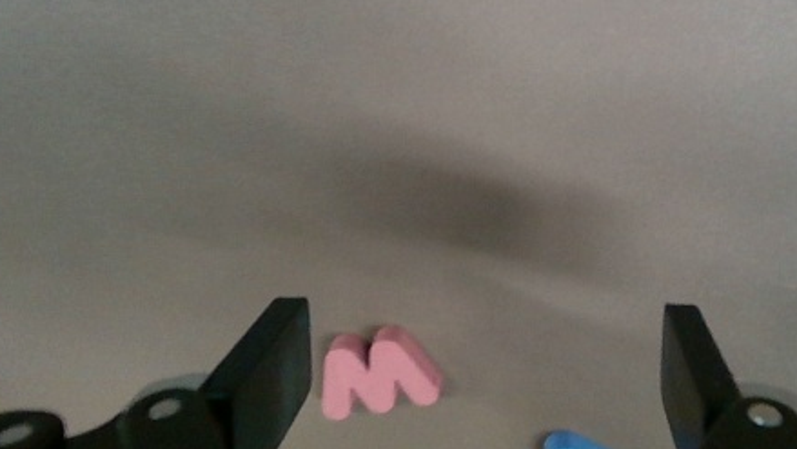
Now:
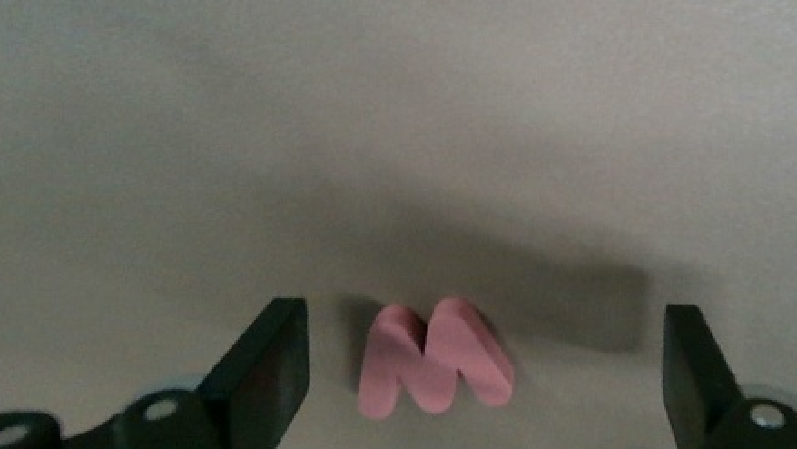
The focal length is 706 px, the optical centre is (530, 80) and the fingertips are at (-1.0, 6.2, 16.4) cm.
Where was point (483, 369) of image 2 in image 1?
[415, 380]
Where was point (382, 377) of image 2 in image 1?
[338, 388]
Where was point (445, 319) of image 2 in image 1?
[385, 343]
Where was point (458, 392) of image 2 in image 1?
[397, 397]
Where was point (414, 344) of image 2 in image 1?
[362, 363]
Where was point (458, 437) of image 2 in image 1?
[398, 430]
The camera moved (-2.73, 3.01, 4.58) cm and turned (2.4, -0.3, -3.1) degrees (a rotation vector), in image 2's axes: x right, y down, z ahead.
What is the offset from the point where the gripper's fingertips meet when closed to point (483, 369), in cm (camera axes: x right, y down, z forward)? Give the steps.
Match in image 1: (415, 380)
Lens distortion: small
Without the rotation = (415, 380) rotated by (-2.4, 0.3, 3.1) degrees = (400, 409)
Disparity in x = 400 - 483 = -83 px
Pixels from centre = 400 - 530 = -130 px
Depth = (focal length * move right - pixels from centre * move ahead) / disparity = (706 * (-2.73) - (-130) * 4.58) / (-83) = (-1927.38 - (-595.4)) / (-83) = -1331.98 / (-83) = 16.0 cm
Right of the camera = (x - centre x) * depth / focal length = (483 - 530) * 16.0 / 706 = -1.1 cm
Down from the camera = (y - centre y) * depth / focal length = (369 - 80) * 16.0 / 706 = 6.5 cm
Offset = (right, down, depth) - fingertips = (-1.1, 6.5, 16.0) - (-1.0, 6.2, 16.4) = (-0.1, 0.3, -0.4) cm
If I closed now, would that point be between the fingertips? yes
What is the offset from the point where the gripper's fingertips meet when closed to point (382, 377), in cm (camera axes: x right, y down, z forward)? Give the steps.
Match in image 1: (338, 388)
Lens distortion: small
Without the rotation = (338, 388) rotated by (-2.4, 0.3, 3.1) degrees = (321, 412)
Disparity in x = 321 - 382 = -61 px
Pixels from centre = 321 - 530 = -209 px
Depth = (focal length * move right - pixels from centre * move ahead) / disparity = (706 * (-2.73) - (-209) * 4.58) / (-61) = (-1927.38 - (-957.22)) / (-61) = -970.16 / (-61) = 15.9 cm
Right of the camera = (x - centre x) * depth / focal length = (382 - 530) * 15.9 / 706 = -3.3 cm
Down from the camera = (y - centre y) * depth / focal length = (377 - 80) * 15.9 / 706 = 6.7 cm
Offset = (right, down, depth) - fingertips = (-3.3, 6.7, 15.9) - (-1.0, 6.2, 16.4) = (-2.3, 0.5, -0.5) cm
If I closed now, would that point be between the fingertips? maybe
